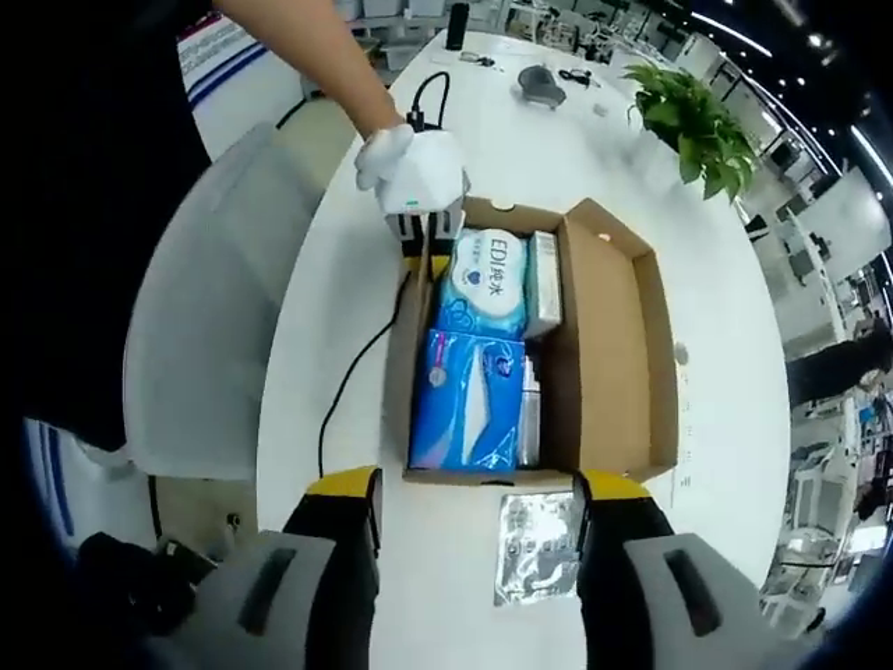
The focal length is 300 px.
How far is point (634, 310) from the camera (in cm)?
34.2
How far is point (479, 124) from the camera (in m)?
0.49
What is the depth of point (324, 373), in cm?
30.1
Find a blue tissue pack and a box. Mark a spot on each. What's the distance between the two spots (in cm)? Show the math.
Blue tissue pack: pixel (469, 390), depth ≈ 26.5 cm
Box: pixel (609, 401), depth ≈ 27.2 cm
Gap across the image ≈ 14.2 cm
Depth gap = 27.2 - 26.5 = 0.7 cm
Distance = sqrt(gap across the image^2 + depth gap^2) = sqrt(14.2^2 + 0.7^2) = 14.2 cm
